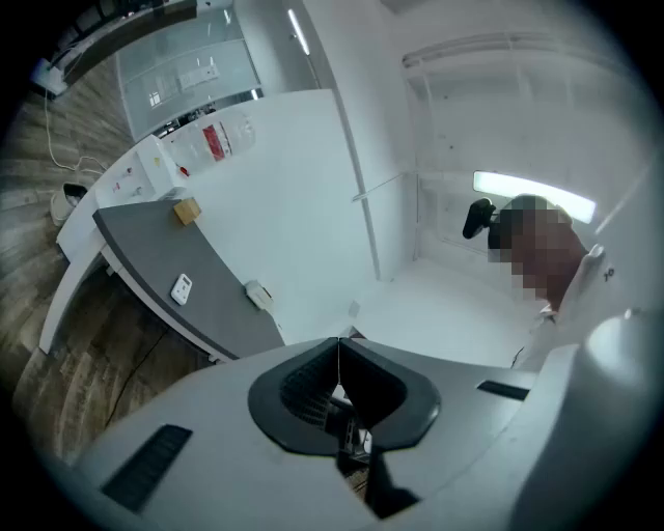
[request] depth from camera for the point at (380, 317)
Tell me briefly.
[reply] The camera is 1.93 m from the point at (380, 317).
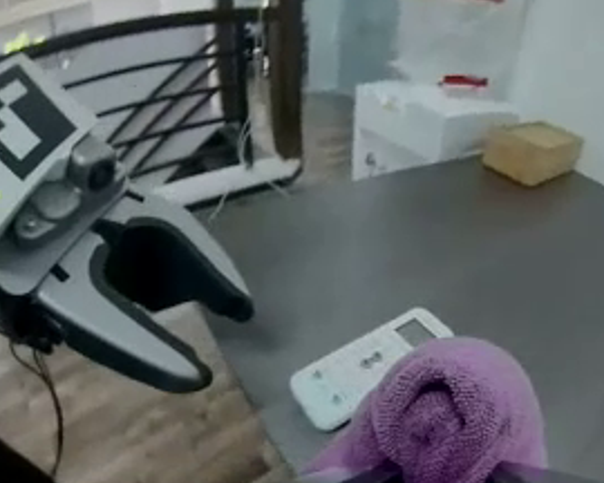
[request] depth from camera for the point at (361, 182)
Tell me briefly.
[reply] The camera is 0.53 m from the point at (361, 182).
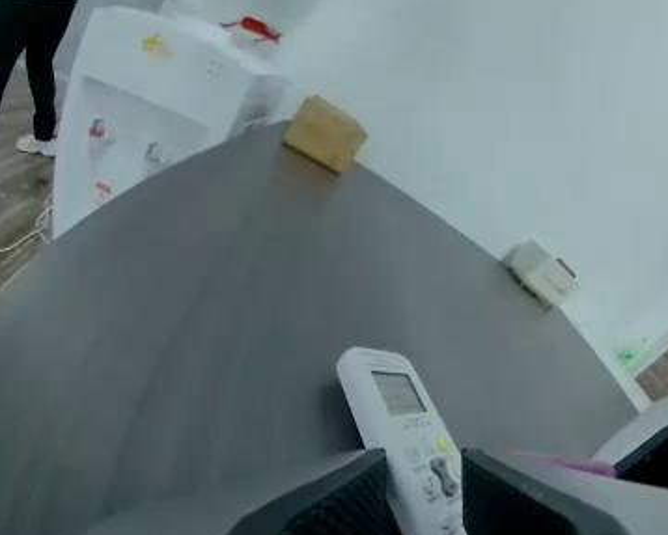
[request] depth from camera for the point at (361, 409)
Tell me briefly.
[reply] The camera is 0.11 m from the point at (361, 409).
